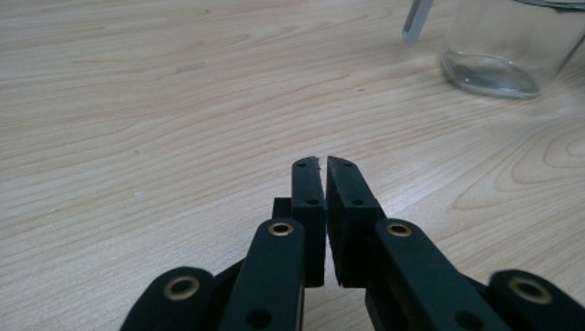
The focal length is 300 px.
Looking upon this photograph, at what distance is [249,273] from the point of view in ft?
0.187

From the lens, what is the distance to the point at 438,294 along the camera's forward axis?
52 mm

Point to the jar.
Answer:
(507, 48)

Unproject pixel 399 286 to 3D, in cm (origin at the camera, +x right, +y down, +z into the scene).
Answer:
(2.1, 2.4, 5.8)

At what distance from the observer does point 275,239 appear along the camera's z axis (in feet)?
0.223

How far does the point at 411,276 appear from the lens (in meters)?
0.057

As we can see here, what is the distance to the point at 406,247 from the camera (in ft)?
0.215

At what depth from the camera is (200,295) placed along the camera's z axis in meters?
0.055

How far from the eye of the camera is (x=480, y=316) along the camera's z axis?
4.8 cm

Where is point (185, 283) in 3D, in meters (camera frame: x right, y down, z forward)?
(-0.021, 0.023, 0.059)

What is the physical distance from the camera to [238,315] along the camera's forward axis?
4.8cm
